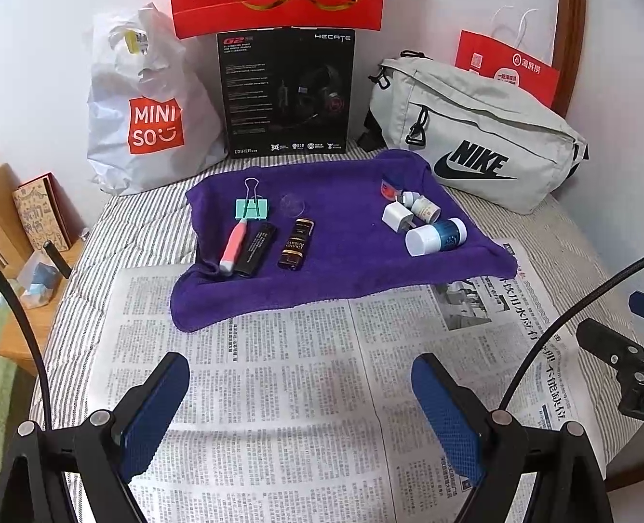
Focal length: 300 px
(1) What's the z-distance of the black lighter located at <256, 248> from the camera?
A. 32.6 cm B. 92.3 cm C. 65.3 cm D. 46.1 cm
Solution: A.
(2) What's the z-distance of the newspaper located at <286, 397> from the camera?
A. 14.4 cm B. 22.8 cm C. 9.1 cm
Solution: B.
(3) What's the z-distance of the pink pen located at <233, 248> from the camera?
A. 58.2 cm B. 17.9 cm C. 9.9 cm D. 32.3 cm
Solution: D.
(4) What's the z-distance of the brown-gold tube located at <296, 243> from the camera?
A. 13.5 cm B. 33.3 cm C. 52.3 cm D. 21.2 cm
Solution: B.
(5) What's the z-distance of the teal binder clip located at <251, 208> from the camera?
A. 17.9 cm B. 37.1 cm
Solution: B.
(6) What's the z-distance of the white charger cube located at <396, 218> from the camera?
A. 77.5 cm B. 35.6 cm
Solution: B.
